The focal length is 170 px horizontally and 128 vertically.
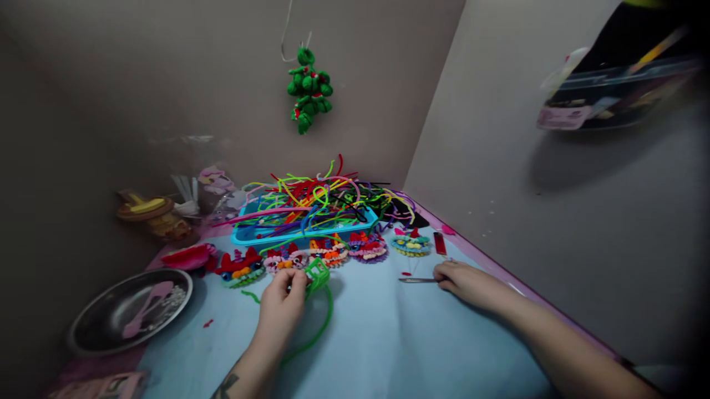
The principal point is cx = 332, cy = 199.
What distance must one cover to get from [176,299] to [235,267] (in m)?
0.133

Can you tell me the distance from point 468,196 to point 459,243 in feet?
0.537

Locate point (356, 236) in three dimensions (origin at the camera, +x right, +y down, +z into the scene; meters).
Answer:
(0.057, 0.117, 0.412)

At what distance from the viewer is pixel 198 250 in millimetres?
373

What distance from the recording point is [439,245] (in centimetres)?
44.6

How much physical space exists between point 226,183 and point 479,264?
69.9 centimetres

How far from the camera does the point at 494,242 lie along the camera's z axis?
38.7 cm

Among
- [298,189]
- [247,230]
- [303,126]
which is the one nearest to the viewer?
[303,126]

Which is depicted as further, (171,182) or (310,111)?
(171,182)

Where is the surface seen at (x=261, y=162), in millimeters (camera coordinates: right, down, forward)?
(-207, -146, 513)

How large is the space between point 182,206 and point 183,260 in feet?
0.759

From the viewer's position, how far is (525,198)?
1.047 feet

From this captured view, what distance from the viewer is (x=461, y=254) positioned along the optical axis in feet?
1.385

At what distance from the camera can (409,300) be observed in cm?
32.2

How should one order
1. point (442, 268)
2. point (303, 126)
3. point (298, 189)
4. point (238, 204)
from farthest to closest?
point (238, 204), point (298, 189), point (303, 126), point (442, 268)

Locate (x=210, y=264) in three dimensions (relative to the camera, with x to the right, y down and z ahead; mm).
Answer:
(-273, 194, 390)

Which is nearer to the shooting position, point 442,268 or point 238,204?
point 442,268

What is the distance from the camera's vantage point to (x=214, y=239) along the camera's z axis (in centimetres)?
47.5

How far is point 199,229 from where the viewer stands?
52.7 cm

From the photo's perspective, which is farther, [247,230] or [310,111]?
[247,230]

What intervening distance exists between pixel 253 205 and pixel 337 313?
42.3 centimetres

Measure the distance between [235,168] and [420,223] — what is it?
58.1 centimetres

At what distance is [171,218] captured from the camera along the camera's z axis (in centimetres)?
41.0
